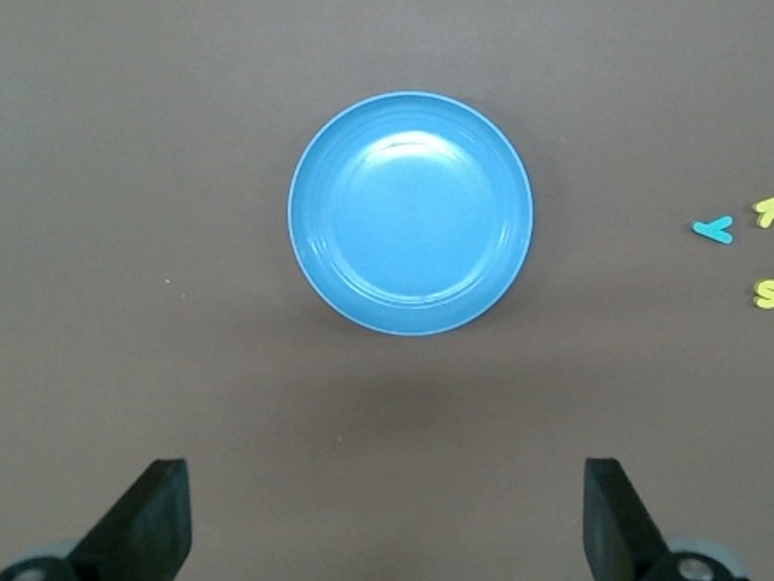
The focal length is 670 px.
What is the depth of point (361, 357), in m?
0.577
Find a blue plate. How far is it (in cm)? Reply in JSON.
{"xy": [409, 200], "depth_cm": 55.4}
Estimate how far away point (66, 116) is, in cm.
55.7
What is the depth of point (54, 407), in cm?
58.3
